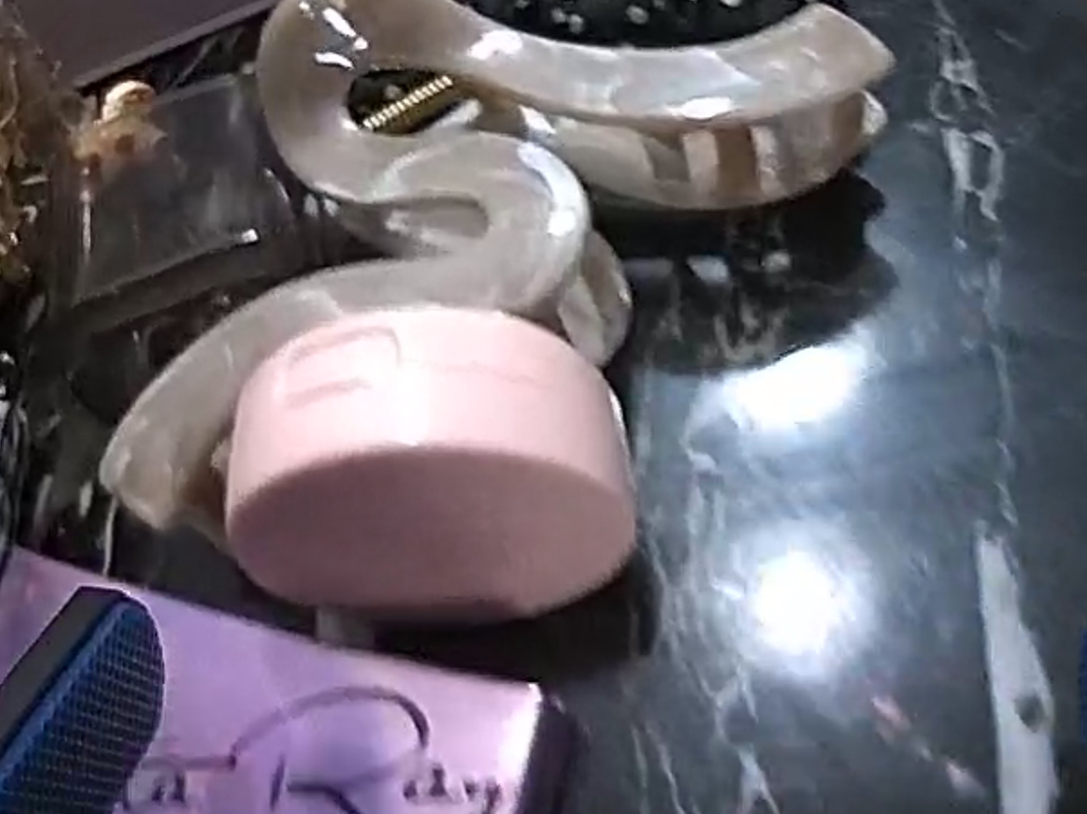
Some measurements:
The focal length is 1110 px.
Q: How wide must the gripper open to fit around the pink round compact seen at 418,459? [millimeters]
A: Around 45 mm across.
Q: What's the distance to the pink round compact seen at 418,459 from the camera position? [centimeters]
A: It's roughly 11.2 cm from the lens.
